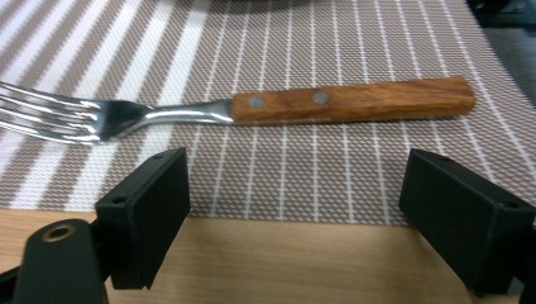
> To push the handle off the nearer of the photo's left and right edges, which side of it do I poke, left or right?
left
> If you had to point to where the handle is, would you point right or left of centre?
right
